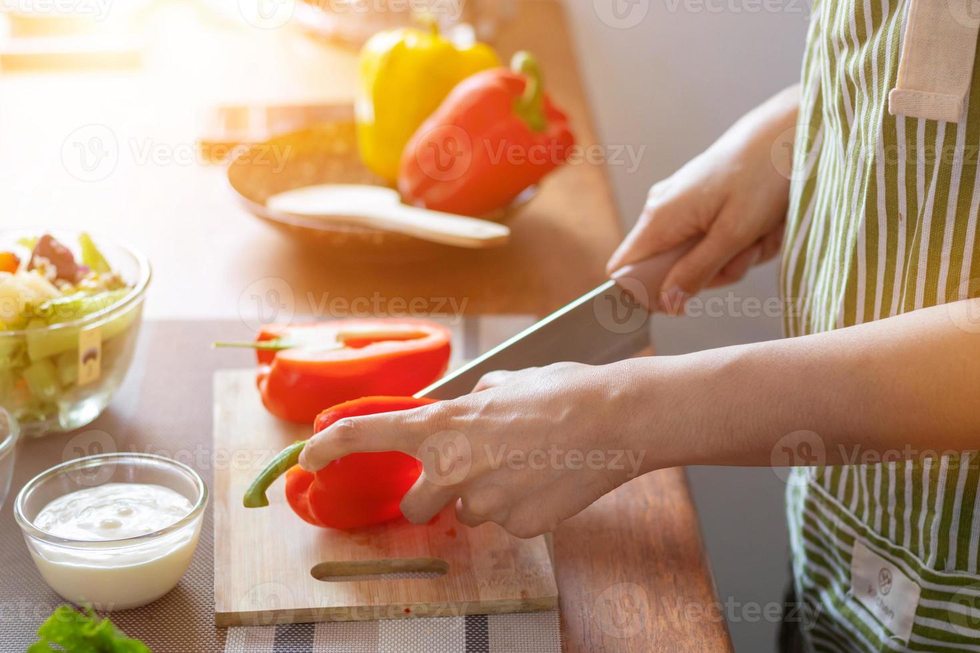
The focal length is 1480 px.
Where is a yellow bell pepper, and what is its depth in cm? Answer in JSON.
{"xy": [406, 89], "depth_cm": 121.0}
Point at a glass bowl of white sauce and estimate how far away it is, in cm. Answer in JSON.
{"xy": [112, 528], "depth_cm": 77.8}
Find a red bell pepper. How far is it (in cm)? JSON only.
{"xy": [345, 361], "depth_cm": 89.3}
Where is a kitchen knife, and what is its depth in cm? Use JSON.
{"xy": [577, 328], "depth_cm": 90.5}
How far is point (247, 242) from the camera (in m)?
1.15
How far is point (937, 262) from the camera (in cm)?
80.0
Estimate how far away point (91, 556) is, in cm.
75.4
